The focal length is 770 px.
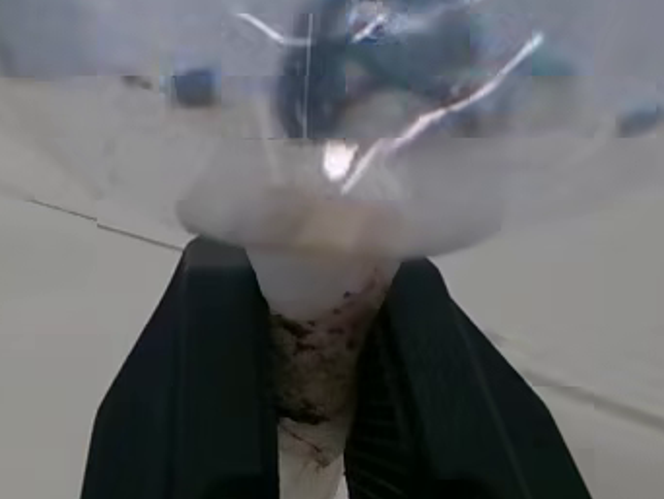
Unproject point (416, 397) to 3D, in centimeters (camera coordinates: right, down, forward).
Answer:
(0.7, 1.2, 6.8)

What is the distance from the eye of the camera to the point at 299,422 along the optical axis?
3.08 inches

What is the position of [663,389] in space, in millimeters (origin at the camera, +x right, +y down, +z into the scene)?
(86, 36, 220)

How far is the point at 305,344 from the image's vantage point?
2.86 inches

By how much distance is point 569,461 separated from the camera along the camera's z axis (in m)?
0.068

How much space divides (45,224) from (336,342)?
0.746ft

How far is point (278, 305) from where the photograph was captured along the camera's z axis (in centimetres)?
6.6

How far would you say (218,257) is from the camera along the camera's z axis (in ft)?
0.209

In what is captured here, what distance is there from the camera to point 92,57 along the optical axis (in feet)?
0.254

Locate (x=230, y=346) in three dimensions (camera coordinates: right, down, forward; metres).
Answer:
(-0.009, 0.009, 0.068)

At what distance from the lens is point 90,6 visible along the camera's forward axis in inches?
2.94

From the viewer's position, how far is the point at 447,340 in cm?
7.4

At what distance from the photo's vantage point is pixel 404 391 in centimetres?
6.9
